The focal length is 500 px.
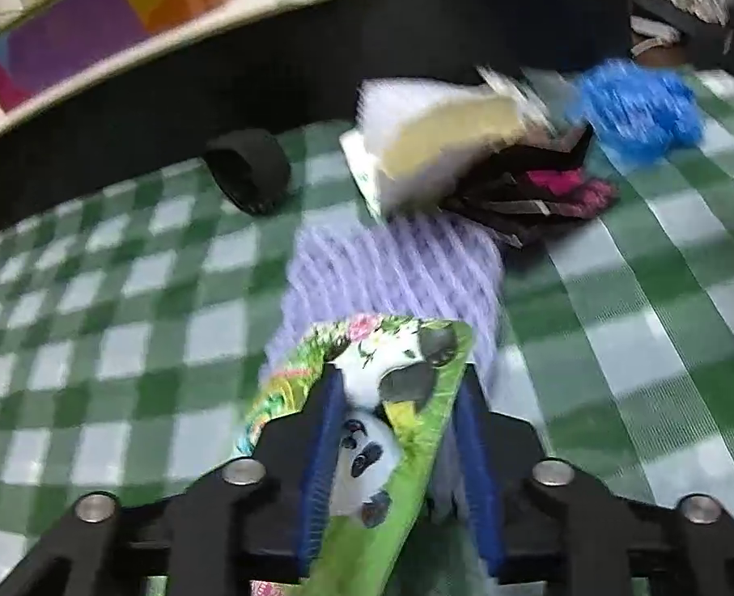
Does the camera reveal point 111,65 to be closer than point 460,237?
No

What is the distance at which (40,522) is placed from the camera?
17.9 cm

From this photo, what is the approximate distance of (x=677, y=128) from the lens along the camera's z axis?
228 millimetres

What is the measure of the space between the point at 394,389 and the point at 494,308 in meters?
0.08

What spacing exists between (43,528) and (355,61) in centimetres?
32.7

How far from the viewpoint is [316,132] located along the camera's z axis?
33.8 cm

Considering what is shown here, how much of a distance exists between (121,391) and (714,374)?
0.26 metres

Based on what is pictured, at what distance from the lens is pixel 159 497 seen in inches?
7.04

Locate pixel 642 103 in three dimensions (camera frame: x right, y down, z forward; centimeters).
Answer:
(15.2, -10.5, 23.0)

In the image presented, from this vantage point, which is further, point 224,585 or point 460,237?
point 460,237

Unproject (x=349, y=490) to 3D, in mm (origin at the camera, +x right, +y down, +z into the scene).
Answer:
(-5, 47, 116)

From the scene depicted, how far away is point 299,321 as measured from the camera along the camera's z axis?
21.5 cm

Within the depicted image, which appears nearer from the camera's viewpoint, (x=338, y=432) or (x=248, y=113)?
(x=338, y=432)

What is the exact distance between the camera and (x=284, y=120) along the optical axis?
13.20 inches

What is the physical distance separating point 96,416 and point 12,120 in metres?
0.28

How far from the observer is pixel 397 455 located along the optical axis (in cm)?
11.7

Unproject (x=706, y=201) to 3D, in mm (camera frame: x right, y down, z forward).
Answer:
(169, -45, 204)

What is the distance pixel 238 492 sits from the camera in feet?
0.25

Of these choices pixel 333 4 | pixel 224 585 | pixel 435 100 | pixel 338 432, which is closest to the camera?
pixel 224 585

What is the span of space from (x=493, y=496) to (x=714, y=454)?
111 mm

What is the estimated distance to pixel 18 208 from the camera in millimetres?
379

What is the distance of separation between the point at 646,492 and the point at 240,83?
1.076 feet

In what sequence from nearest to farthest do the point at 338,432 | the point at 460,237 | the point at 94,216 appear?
the point at 338,432 < the point at 460,237 < the point at 94,216
